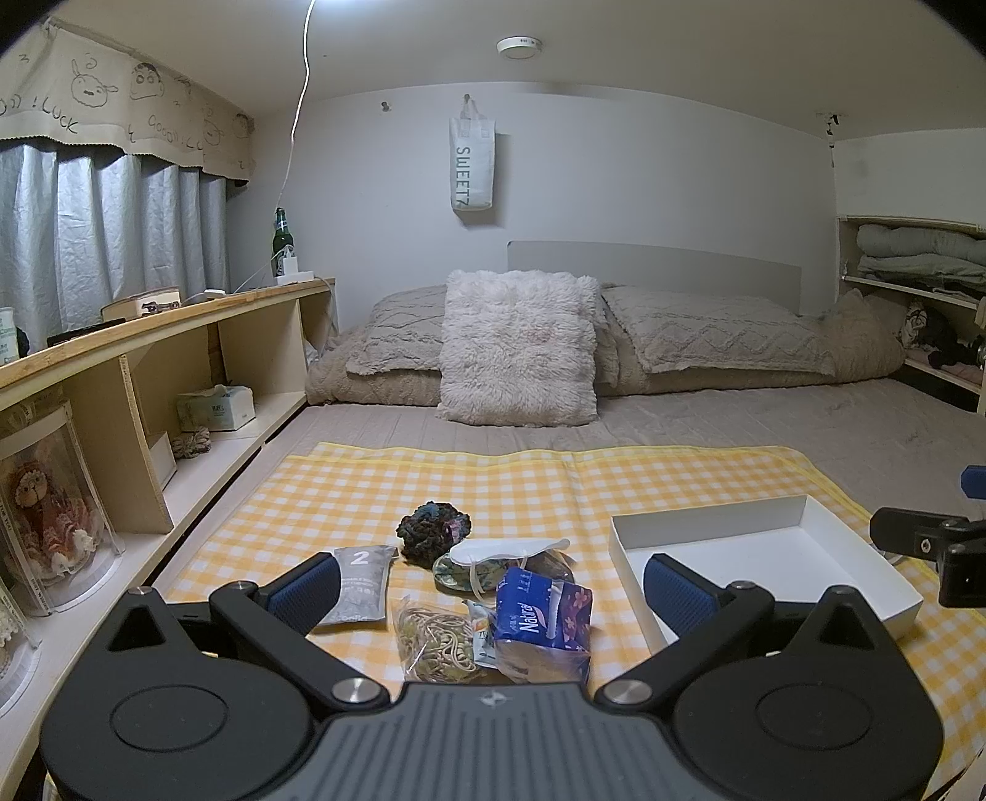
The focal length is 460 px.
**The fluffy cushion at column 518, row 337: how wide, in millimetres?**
I'd put it at 350 millimetres.

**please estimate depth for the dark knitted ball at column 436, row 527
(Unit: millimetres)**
Around 557 millimetres.

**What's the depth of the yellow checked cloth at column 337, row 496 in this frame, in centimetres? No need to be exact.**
Estimated at 70 centimetres.

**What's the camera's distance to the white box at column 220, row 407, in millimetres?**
I'd say 858 millimetres.

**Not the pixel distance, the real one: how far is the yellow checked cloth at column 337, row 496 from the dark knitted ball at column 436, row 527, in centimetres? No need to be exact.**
~23 centimetres

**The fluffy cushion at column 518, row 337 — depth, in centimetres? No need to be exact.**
Approximately 99 centimetres.

